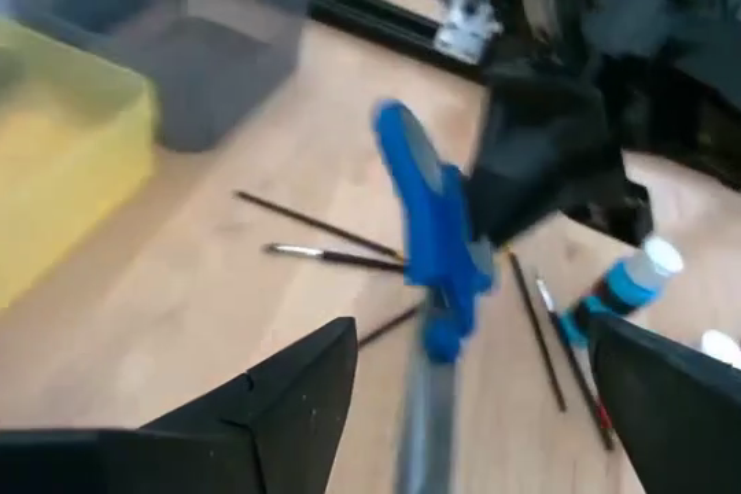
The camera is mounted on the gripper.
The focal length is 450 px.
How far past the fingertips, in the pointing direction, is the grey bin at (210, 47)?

About 14.3 inches.

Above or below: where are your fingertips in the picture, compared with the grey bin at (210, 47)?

Below.

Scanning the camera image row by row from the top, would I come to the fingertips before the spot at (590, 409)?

Yes.

